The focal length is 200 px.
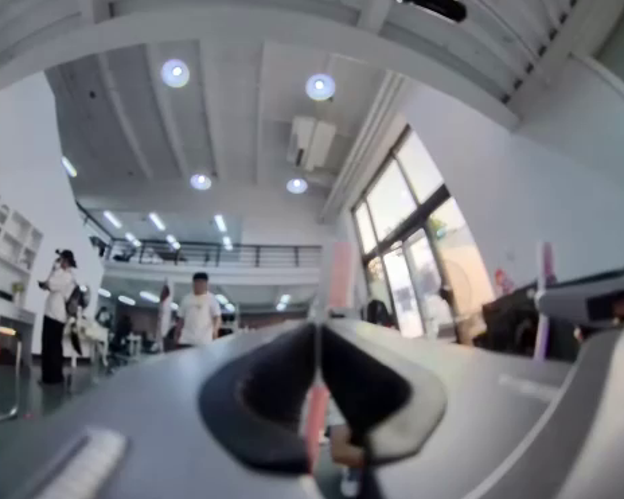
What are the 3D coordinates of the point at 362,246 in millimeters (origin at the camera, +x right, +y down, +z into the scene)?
(1478, -62, 5843)

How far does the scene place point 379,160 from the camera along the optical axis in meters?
4.536

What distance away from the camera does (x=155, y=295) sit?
19.965 feet

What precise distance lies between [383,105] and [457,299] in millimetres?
3815

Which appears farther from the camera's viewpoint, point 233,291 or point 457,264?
point 233,291

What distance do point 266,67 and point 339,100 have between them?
75.66 inches

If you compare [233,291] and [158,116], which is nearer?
[158,116]

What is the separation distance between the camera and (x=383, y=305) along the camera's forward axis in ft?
14.128

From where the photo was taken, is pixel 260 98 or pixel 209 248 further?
pixel 209 248

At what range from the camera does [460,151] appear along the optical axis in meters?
2.187

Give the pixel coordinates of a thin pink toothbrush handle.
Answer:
(312, 412)

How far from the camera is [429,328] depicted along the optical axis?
3.227 m

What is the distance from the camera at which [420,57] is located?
899 mm

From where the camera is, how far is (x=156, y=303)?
6588mm

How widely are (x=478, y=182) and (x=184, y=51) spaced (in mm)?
6126

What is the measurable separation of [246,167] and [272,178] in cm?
94.1

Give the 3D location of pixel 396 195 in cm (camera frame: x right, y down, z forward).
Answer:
(189.4, -117.6, 421.7)

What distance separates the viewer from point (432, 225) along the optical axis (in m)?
3.273
